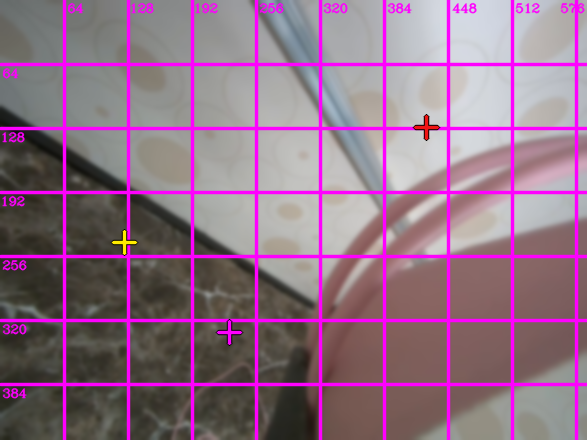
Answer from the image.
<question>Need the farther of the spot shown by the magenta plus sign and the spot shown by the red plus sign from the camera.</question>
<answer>spot shown by the magenta plus sign</answer>
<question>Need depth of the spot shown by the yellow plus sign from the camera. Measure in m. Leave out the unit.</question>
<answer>0.463</answer>
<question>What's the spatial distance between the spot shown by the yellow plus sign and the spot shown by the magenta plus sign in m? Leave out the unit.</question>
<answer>0.287</answer>
